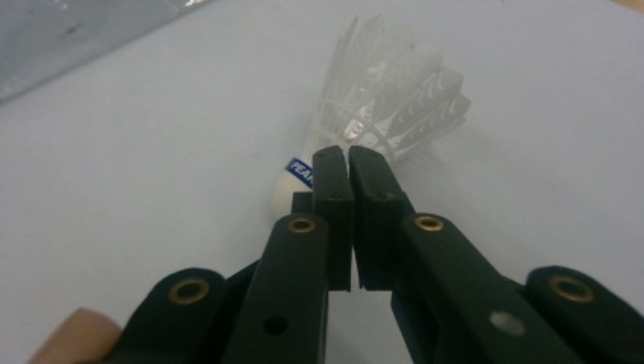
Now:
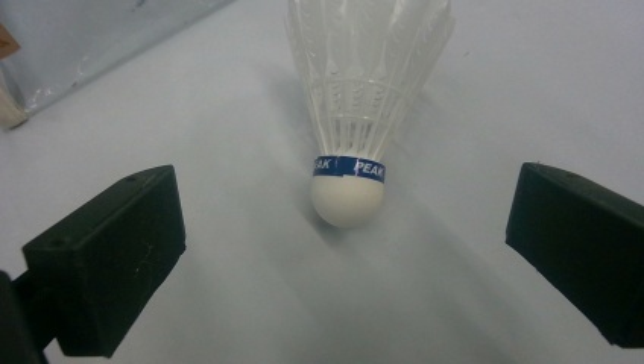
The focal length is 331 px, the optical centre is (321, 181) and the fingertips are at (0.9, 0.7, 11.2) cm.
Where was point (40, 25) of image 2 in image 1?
out of view
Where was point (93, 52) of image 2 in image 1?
[21, 72]
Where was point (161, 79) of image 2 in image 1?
[86, 94]
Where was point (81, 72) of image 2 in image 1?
[8, 88]
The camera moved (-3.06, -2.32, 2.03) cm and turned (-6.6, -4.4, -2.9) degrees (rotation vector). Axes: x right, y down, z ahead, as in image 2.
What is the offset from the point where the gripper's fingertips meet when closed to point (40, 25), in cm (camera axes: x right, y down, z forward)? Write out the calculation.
In image 1: out of view, so can't triangulate
Depth ≈ 18.1 cm
Right of the camera ≈ -15.5 cm
Down from the camera ≈ -8.7 cm
From the fingertips = (right, down, depth) - fingertips = (-15.5, -8.7, 18.1) - (0.9, 0.7, 11.2) = (-16.4, -9.4, 6.9) cm
Between the fingers? no
